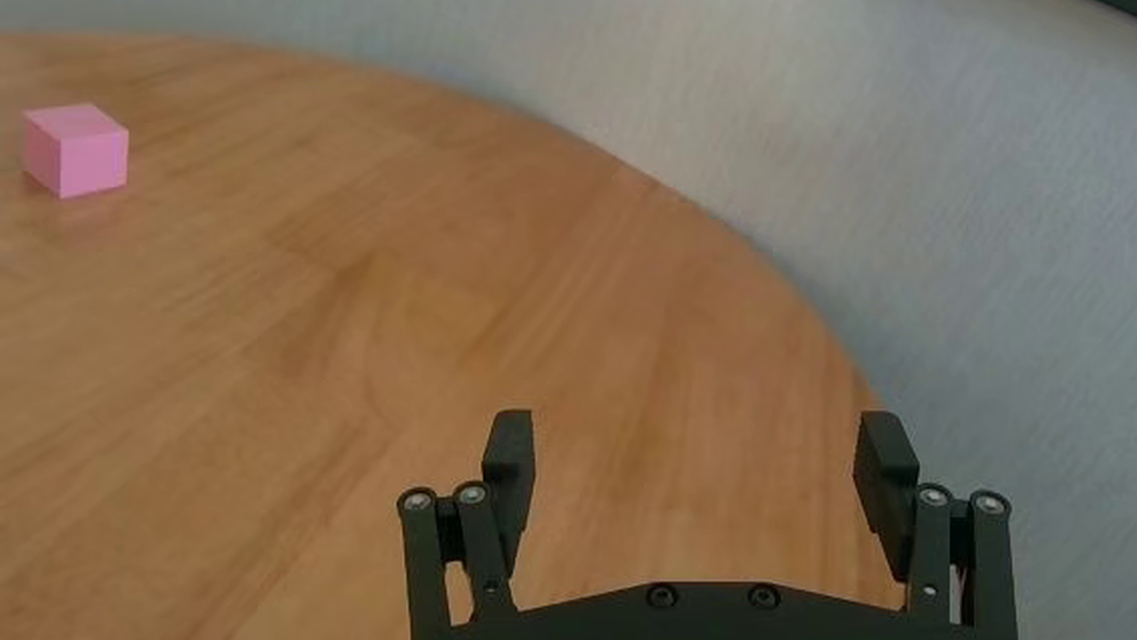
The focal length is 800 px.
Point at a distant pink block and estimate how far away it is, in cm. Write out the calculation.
Pixel: (79, 151)
Edges: (75, 105), (75, 196)
Size in the image = 196 - 105 = 91 px
True size ≈ 4.4 cm
Distance = focal length × true size / size in the image = 800 × 4.4 / 91 = 38.7 cm
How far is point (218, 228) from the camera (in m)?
0.386
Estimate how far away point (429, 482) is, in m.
0.301
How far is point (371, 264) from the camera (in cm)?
40.3
